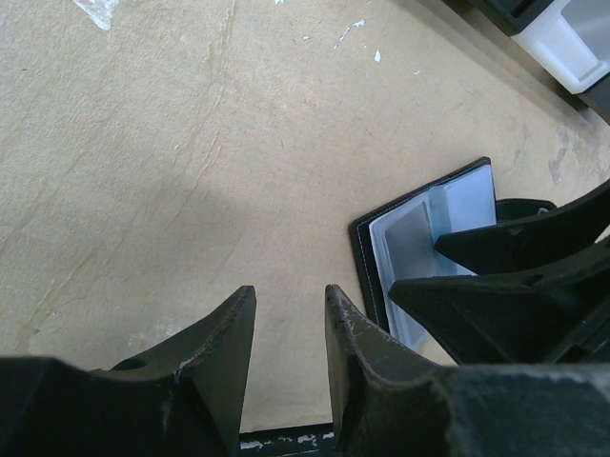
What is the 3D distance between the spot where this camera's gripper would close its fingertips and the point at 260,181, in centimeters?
6.8

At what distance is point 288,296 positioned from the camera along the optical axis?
0.681ft

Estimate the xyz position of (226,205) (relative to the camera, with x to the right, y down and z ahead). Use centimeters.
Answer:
(-4.1, -1.3, 18.1)

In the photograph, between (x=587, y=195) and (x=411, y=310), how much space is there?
4.78 inches

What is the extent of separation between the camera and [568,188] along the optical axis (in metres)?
0.409

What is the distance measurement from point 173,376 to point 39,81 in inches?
5.18

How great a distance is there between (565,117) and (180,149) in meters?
0.403

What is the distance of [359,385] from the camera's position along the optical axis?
6.2 centimetres

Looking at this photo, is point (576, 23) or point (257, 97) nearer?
point (257, 97)

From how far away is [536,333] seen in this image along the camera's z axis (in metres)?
0.168

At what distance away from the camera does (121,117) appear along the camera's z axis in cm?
15.0

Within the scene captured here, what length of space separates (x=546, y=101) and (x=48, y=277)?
0.423 metres

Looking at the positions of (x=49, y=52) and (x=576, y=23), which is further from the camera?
(x=576, y=23)

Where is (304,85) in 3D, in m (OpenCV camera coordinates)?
(-0.003, -0.079, 0.199)

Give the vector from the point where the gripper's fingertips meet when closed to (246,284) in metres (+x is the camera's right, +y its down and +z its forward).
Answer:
(-0.025, 0.002, 0.043)

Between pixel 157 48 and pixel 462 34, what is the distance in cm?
22.4

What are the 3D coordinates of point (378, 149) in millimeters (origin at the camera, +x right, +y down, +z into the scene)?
(44, -53, 235)

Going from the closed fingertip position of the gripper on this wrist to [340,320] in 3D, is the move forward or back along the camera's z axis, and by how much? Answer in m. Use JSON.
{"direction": "back", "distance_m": 0.045}

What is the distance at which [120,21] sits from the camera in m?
0.146

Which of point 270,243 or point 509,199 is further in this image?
point 509,199

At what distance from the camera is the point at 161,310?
168mm

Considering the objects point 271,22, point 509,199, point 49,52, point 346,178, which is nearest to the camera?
point 49,52

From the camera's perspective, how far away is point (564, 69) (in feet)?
0.995

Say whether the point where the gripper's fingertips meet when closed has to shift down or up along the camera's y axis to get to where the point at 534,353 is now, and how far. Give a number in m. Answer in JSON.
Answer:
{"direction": "down", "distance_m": 0.032}

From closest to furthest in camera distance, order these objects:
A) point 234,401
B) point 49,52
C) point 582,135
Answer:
1. point 234,401
2. point 49,52
3. point 582,135

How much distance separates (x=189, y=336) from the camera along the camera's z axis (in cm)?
9.0

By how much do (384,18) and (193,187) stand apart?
0.521 feet
